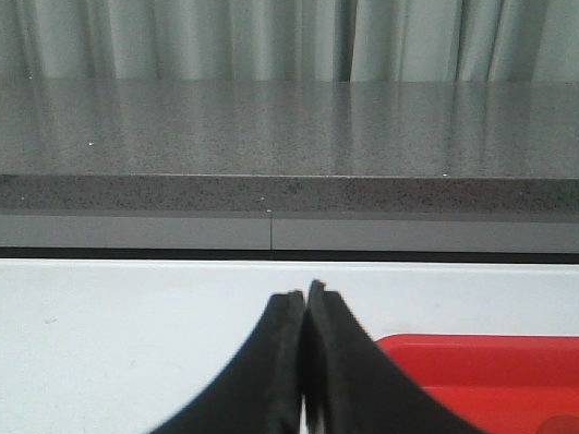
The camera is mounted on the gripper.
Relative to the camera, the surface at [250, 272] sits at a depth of 55.3 centimetres.
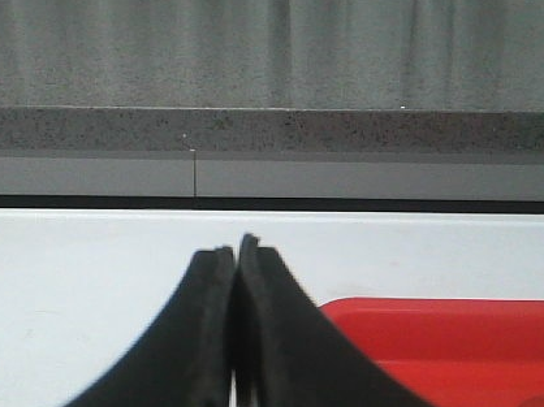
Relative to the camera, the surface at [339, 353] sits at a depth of 8.4 centimetres.
